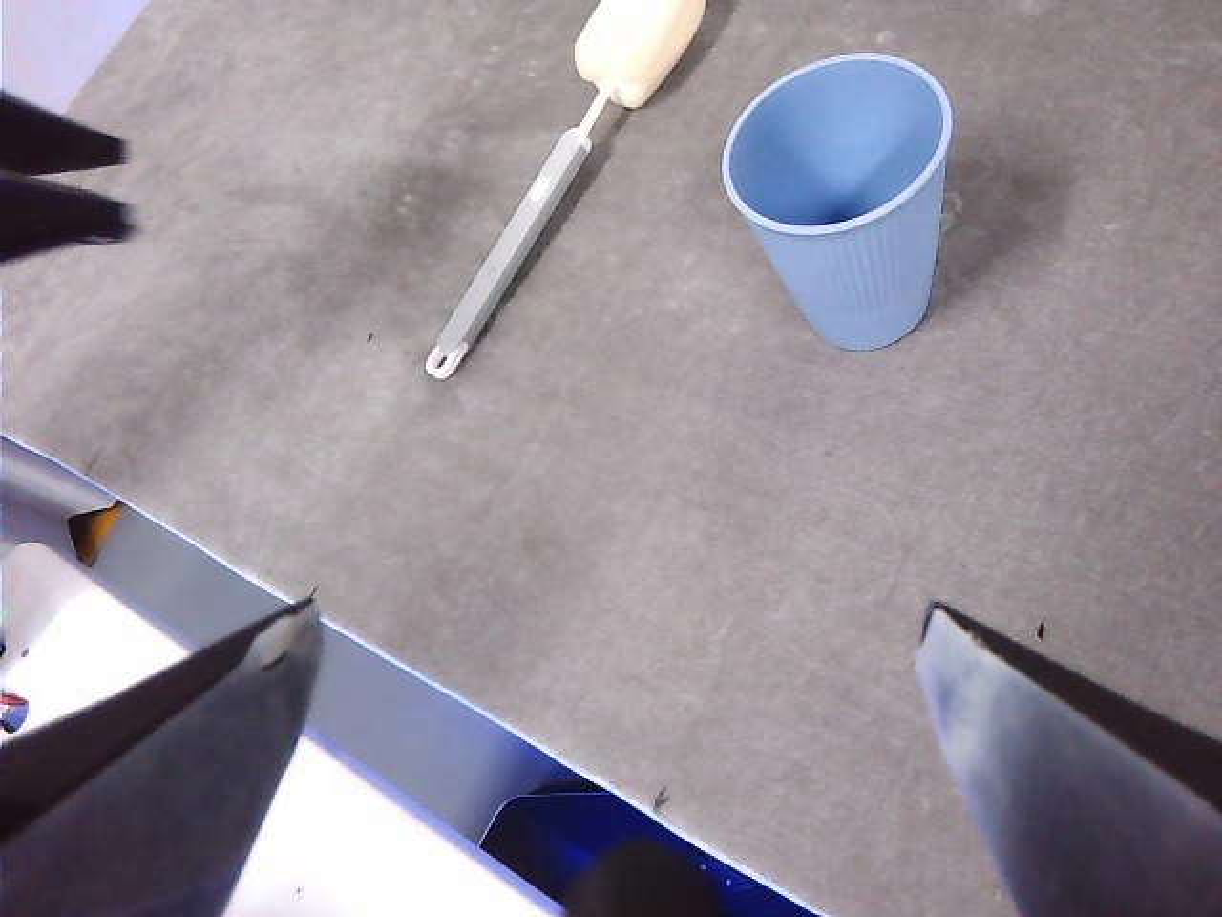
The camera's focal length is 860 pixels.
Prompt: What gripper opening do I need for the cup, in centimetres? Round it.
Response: 8 centimeters

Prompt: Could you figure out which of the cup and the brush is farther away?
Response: the brush

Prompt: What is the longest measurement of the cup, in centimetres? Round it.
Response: 11 centimeters

